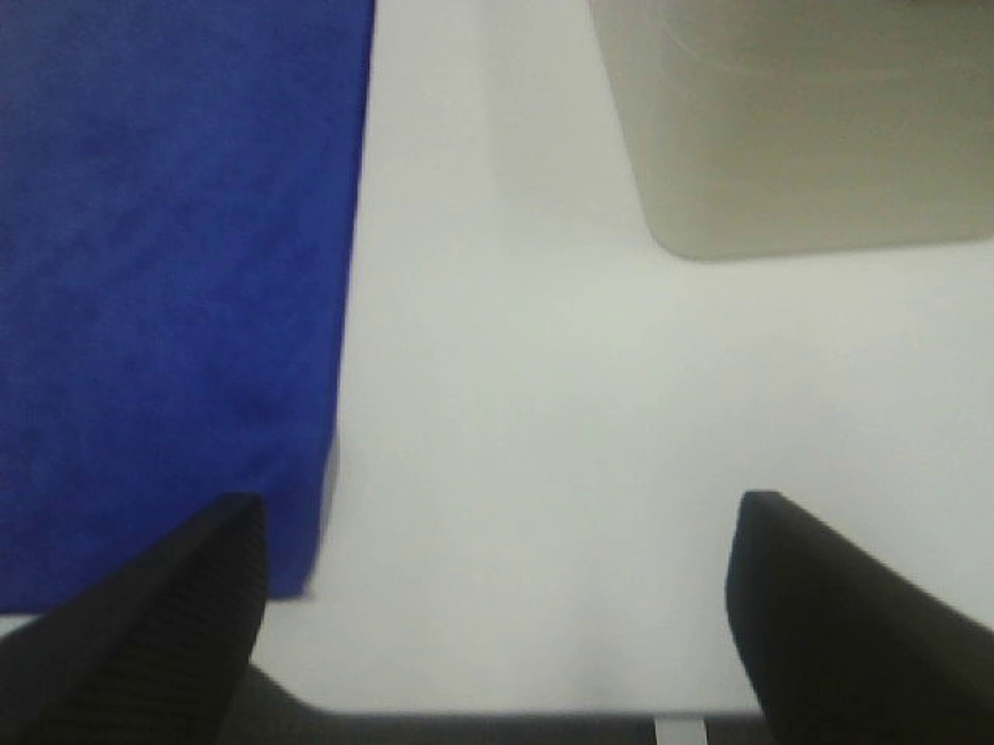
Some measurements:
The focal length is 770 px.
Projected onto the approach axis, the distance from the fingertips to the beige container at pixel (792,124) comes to 26.2 centimetres.
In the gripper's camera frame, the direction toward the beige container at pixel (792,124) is up.
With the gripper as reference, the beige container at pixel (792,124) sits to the right.
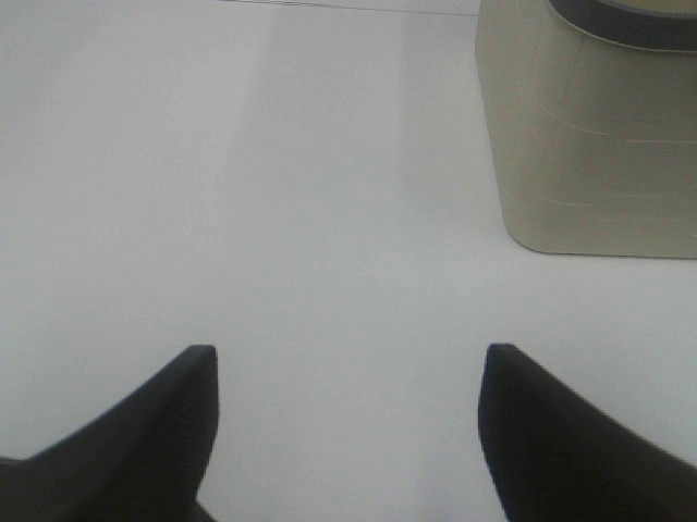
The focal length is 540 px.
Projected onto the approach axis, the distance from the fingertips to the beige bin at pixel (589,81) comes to 21.8 centimetres.
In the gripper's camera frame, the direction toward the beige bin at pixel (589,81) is up.
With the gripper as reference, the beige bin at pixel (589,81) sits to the right.
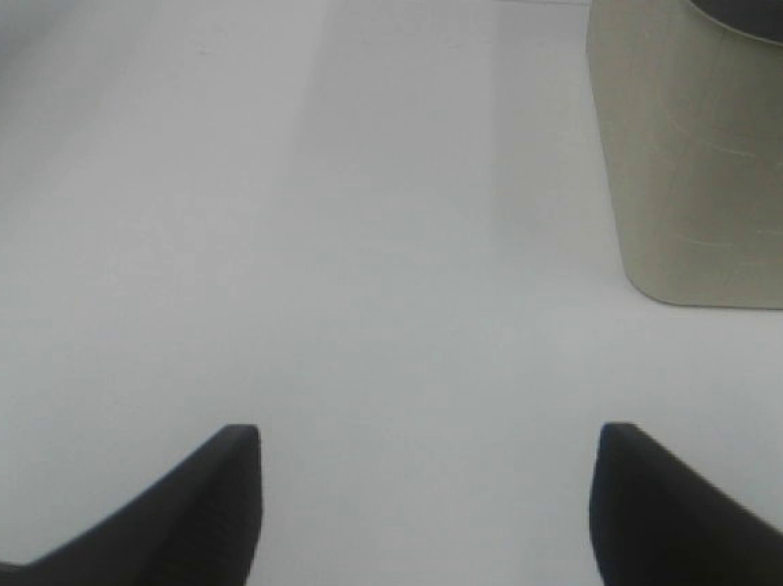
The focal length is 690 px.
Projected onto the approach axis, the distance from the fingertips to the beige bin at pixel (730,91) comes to 21.8 centimetres.
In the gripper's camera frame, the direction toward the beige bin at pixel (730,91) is up.
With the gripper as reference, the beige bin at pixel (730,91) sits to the right.
